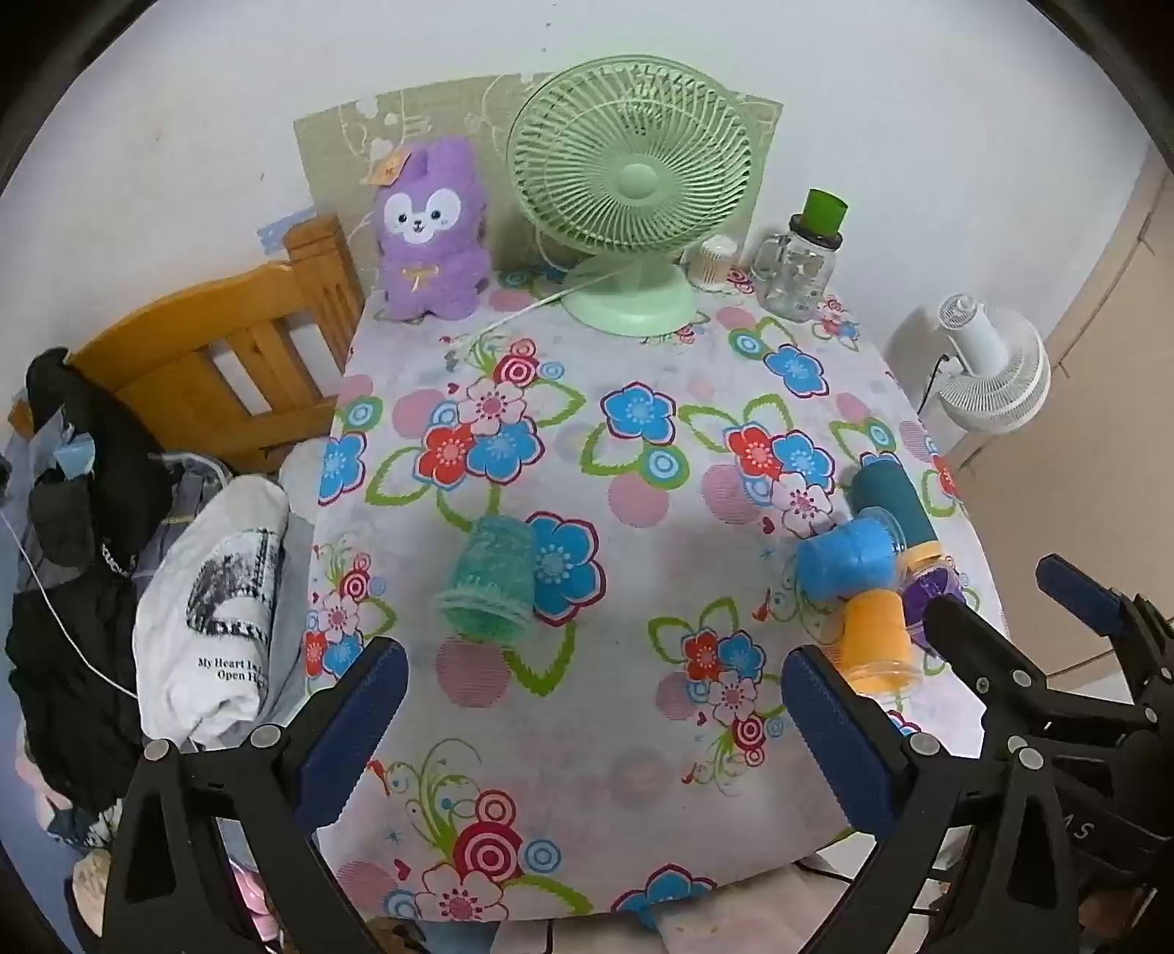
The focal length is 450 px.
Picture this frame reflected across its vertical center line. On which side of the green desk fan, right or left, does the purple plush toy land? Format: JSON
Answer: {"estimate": "right"}
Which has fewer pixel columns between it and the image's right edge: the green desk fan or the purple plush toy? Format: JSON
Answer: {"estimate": "the green desk fan"}
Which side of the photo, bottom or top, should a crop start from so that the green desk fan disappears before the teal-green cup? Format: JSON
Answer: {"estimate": "top"}
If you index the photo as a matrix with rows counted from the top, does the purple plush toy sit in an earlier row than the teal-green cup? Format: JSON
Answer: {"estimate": "yes"}
